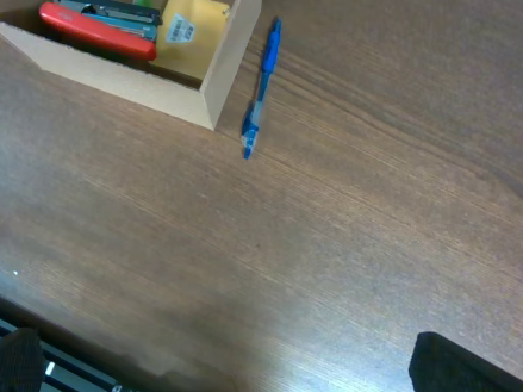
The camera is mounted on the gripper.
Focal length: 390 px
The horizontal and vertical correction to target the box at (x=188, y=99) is 35 mm to the left and 19 mm up.
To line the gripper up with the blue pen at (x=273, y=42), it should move 42 mm to the right and 60 mm up.
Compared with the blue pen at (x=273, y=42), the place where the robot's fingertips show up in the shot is lower.
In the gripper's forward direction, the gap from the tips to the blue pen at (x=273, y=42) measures 345 mm.
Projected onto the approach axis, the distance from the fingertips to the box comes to 252 mm.
